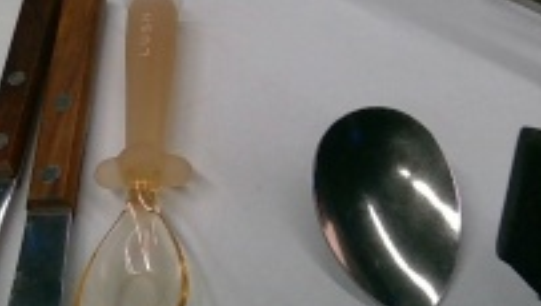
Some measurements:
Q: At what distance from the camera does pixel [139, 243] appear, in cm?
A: The depth is 15.1 cm.
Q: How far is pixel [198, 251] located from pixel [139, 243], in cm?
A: approx 1.5 cm
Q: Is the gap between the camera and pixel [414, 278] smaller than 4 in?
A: no
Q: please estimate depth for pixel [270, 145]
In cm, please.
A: The depth is 17.3 cm.
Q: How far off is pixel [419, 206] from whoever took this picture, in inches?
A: I'd estimate 5.8 in.
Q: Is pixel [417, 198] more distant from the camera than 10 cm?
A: yes
